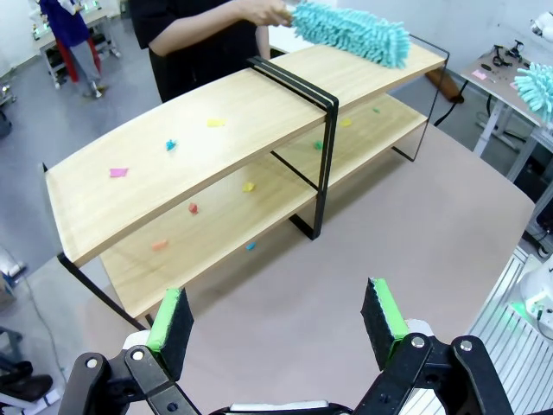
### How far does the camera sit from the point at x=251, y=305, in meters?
about 0.615 m

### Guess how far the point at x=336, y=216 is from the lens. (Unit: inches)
about 29.3 in

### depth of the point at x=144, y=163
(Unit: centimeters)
about 38.4 cm

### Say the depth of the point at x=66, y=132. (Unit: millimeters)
about 2217 mm

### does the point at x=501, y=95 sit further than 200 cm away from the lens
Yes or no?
no

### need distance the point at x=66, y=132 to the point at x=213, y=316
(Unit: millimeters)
about 2491 mm

